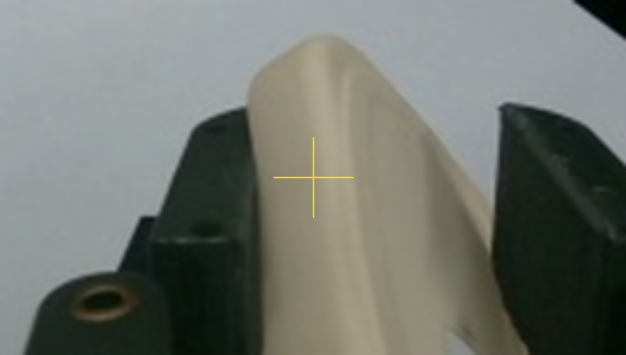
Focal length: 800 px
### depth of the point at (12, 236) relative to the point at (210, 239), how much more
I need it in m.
0.182 m, approximately.

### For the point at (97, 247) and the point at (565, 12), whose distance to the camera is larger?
the point at (565, 12)

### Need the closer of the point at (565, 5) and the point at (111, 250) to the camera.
The point at (111, 250), I think.

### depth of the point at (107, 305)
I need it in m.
Roughly 0.074 m from the viewpoint.

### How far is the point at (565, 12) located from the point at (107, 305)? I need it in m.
My estimate is 0.401 m.

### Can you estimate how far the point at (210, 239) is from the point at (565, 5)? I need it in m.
It comes to 0.400 m.

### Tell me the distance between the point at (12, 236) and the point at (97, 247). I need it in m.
The distance is about 0.027 m.

